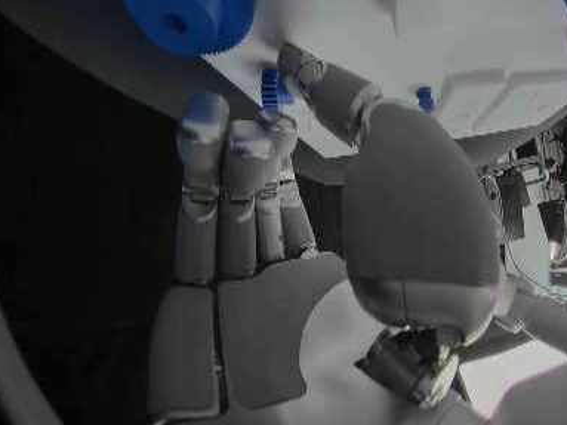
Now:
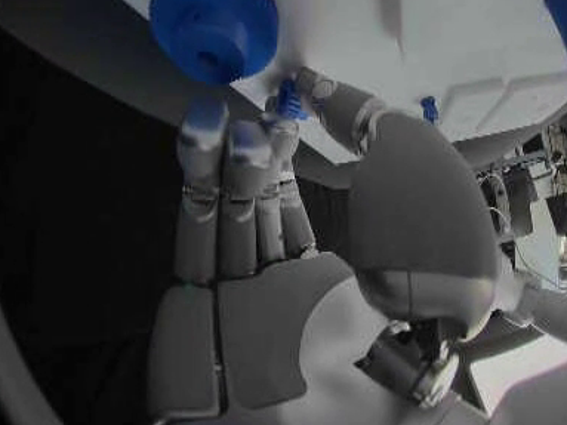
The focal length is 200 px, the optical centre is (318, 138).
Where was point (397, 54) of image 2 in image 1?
[391, 33]
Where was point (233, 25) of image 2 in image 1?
out of view
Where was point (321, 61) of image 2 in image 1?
[307, 37]
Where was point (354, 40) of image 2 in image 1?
[343, 14]
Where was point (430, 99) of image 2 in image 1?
[426, 91]
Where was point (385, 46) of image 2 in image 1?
[378, 23]
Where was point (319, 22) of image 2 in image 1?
out of view
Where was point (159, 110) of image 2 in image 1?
[141, 92]
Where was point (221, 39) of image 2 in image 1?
[189, 0]
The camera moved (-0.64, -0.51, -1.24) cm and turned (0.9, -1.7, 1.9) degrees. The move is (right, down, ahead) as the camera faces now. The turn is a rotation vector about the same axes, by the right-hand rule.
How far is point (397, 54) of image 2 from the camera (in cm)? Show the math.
Same point in image 1: (391, 33)
Lens distortion: too large to triangulate
Estimated depth ≈ 11.2 cm
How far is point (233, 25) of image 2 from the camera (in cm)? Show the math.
Same point in image 1: out of view, so can't triangulate
Estimated depth ≈ 7.0 cm
